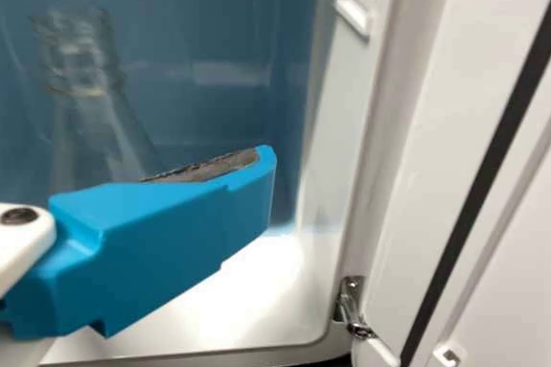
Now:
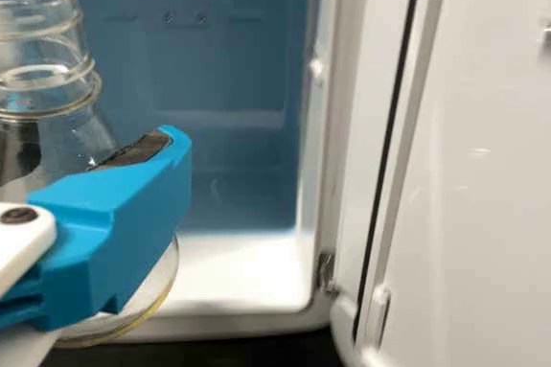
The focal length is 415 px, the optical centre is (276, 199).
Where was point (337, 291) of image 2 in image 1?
[368, 331]
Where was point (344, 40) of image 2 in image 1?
out of view
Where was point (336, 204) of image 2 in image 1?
[375, 214]
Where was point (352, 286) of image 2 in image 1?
[393, 329]
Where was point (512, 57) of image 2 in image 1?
out of view
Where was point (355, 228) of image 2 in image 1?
[410, 255]
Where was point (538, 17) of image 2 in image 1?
out of view
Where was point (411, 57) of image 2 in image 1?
out of view
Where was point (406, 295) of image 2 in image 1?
out of view
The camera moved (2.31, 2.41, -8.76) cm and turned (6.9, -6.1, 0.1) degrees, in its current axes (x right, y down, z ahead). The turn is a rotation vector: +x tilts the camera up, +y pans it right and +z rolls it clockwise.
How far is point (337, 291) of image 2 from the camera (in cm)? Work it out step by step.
Same point in image 1: (368, 331)
Lens distortion: small
Corrected for the turn = (368, 331) rotated by (-6.9, 6.1, -0.1) degrees = (422, 394)
Shift in y = 394 - 291 = 103 px
Pixels from centre = 394 - 199 = 195 px
Depth = (focal length × move down - pixels from centre × move ahead) / shift = (415 × 2.41 - 195 × (-8.76)) / 103 = (1000.15 - (-1708.2)) / 103 = 2708.35 / 103 = 26.3 cm
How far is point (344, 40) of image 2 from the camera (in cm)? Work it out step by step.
Same point in image 1: out of view, so can't triangulate
Depth by eye ≈ 21.4 cm
